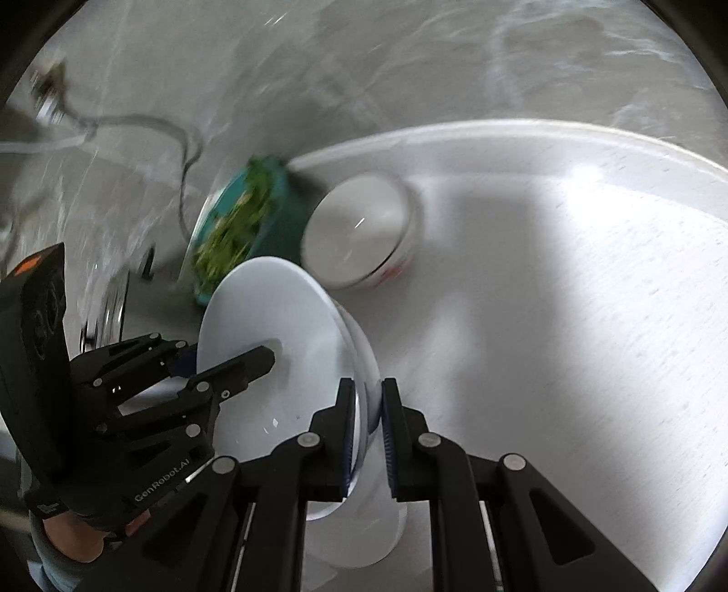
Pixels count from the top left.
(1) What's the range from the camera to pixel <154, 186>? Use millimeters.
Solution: About 369 mm.
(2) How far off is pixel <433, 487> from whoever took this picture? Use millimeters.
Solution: About 62 mm.
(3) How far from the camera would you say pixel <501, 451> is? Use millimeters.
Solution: About 177 mm.
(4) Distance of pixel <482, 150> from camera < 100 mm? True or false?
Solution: False.
